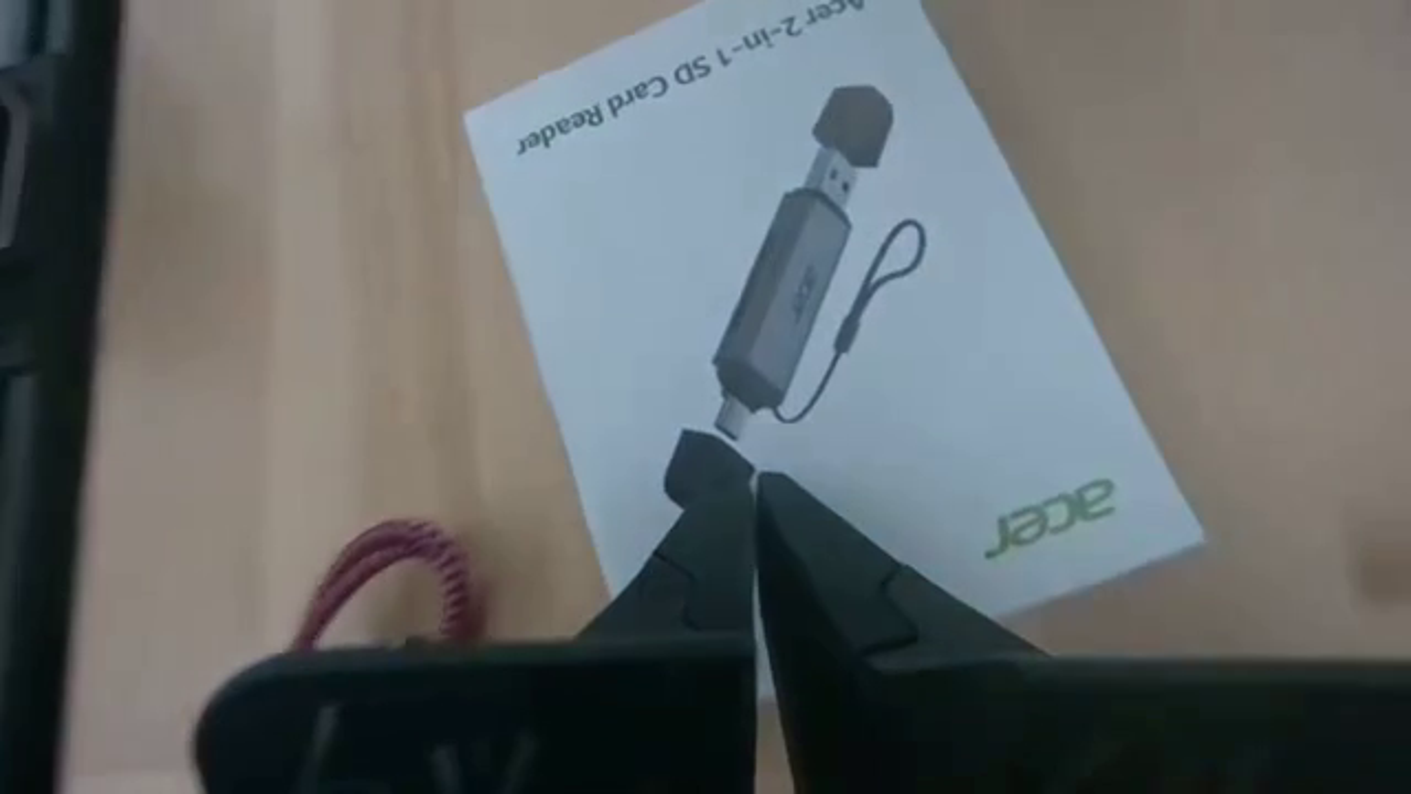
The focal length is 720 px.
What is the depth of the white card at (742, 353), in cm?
12.5
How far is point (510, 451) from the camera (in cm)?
13.3
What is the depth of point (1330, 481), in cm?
10.8
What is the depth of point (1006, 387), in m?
0.12
